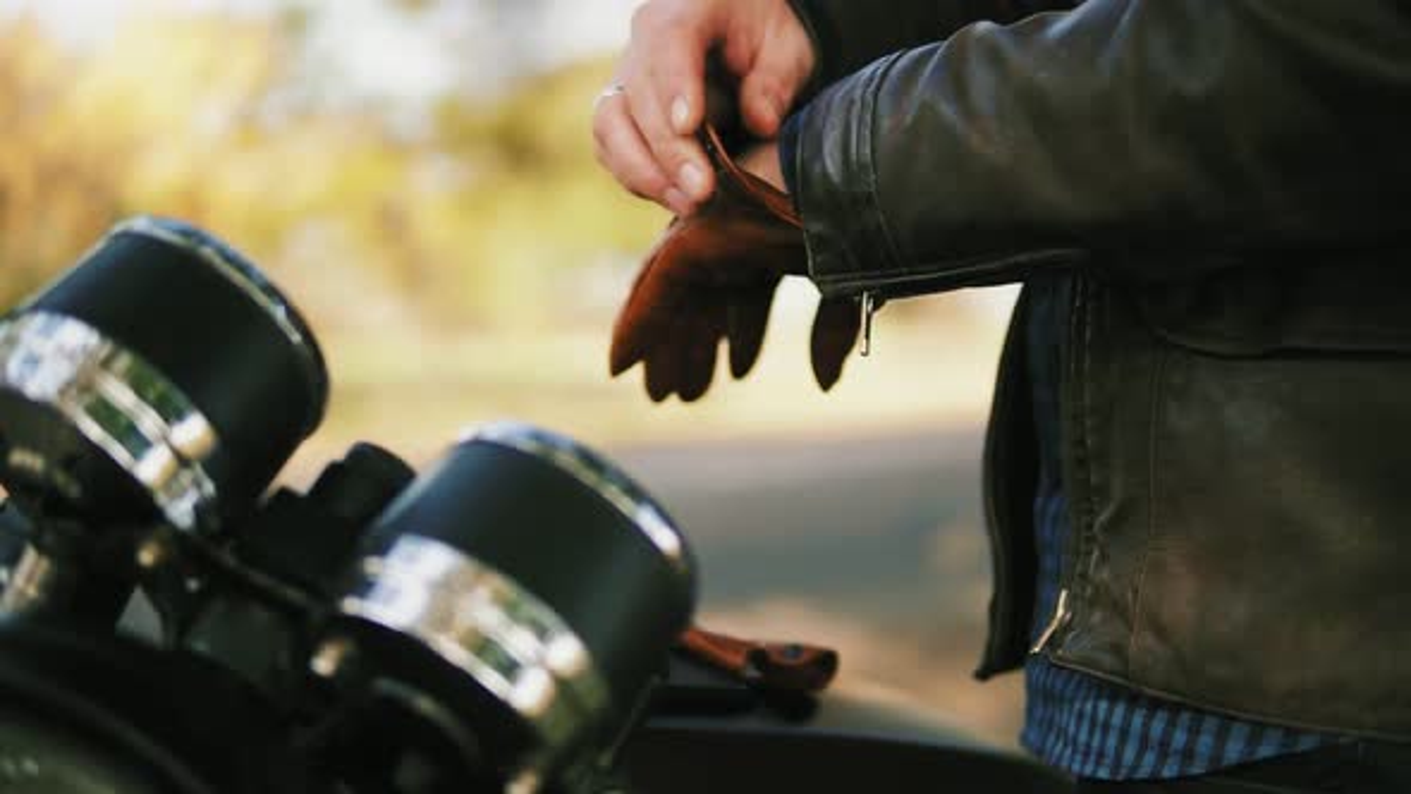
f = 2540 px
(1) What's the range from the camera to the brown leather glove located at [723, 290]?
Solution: 1631 millimeters
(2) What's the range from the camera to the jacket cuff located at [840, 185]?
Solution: 1486 millimeters
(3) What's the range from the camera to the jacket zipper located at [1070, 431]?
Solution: 1558 millimeters
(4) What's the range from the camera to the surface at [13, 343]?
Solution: 1269 millimeters
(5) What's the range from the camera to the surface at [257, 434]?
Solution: 1284 millimeters
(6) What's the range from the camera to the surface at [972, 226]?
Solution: 1458 millimeters
